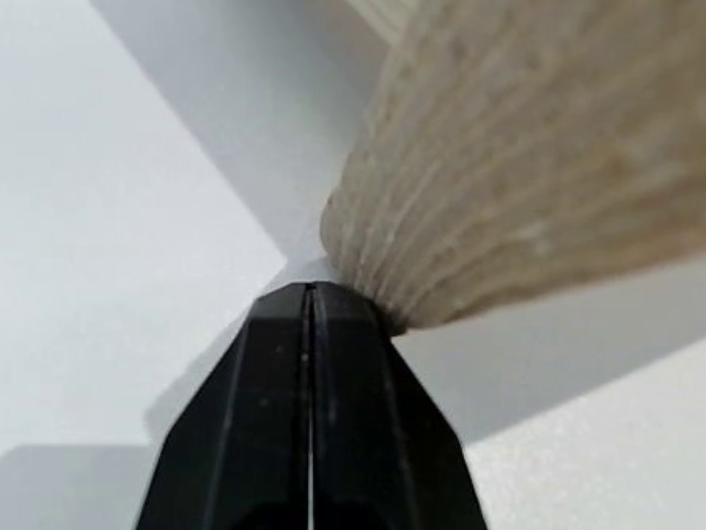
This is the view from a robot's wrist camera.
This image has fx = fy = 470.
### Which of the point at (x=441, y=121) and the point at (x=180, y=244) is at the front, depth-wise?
point at (x=441, y=121)

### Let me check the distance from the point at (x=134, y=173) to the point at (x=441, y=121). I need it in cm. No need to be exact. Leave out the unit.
8

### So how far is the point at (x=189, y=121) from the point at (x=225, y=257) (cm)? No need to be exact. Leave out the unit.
4

